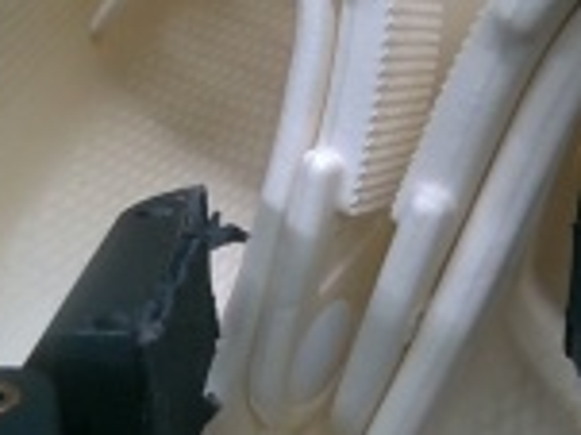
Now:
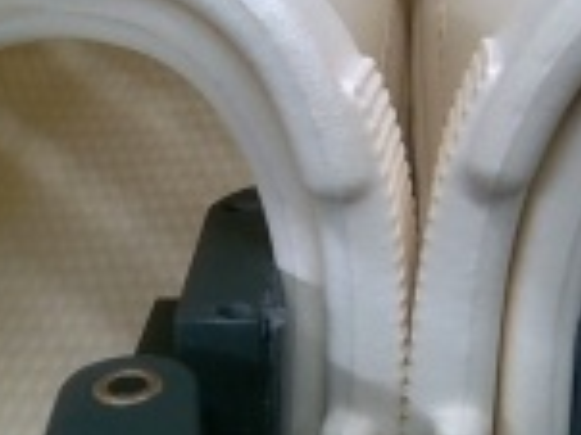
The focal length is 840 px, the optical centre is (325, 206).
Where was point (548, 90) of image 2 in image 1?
moved
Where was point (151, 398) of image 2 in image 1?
on the gripper
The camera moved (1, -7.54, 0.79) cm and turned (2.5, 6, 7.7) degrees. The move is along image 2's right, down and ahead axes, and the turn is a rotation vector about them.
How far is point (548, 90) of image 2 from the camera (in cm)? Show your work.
In image 1: it moved, so can't triangulate
Estimated depth ≈ 7.2 cm
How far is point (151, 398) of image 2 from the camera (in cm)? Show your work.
In image 1: it moves with the camera, so can't triangulate
Estimated depth ≈ 7.1 cm
